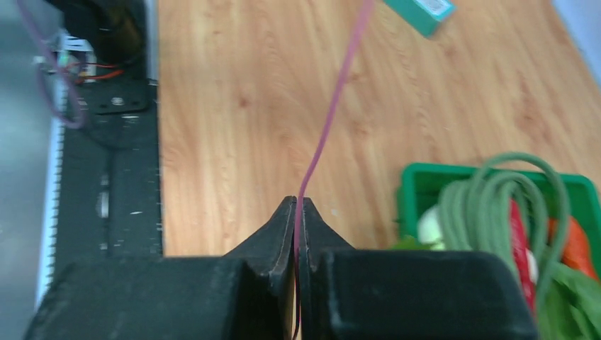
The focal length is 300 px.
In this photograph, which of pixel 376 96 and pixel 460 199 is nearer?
pixel 460 199

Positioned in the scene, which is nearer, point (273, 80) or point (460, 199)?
point (460, 199)

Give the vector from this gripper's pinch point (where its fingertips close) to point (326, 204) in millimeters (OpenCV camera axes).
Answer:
(44, 29, 248)

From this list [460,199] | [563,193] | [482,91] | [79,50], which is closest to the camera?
[460,199]

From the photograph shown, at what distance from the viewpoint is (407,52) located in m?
0.493

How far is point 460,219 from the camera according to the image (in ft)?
1.032

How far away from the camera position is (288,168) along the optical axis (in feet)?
1.340

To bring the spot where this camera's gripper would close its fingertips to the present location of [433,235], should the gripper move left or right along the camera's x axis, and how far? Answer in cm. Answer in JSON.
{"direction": "right", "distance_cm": 15.1}

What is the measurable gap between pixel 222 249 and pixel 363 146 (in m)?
0.234

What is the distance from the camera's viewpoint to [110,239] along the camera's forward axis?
0.354 m

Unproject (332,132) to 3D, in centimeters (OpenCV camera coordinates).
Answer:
(5.0, -5.1, 43.3)

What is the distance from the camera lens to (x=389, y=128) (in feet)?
1.454

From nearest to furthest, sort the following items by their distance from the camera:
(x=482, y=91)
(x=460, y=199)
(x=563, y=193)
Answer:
(x=460, y=199) < (x=563, y=193) < (x=482, y=91)

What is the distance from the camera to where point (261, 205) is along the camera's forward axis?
15.31 inches

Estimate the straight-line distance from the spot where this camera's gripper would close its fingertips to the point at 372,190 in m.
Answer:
0.282

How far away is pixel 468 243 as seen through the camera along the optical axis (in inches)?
12.10

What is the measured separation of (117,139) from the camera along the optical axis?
395mm

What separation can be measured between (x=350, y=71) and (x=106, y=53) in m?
0.338

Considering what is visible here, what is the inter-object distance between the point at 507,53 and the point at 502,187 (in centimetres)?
31.1

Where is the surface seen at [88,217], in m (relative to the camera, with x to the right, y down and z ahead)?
(-0.249, 0.059, 0.358)

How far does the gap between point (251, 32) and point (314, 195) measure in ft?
0.910

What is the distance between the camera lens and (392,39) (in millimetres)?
499

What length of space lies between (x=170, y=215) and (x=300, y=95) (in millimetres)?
242

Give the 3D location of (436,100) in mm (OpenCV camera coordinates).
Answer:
(215, -105, 468)

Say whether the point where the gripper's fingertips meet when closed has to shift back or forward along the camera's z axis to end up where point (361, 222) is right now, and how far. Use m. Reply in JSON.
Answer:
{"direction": "forward", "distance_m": 0.244}

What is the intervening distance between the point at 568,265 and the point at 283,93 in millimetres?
416

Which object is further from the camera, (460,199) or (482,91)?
(482,91)
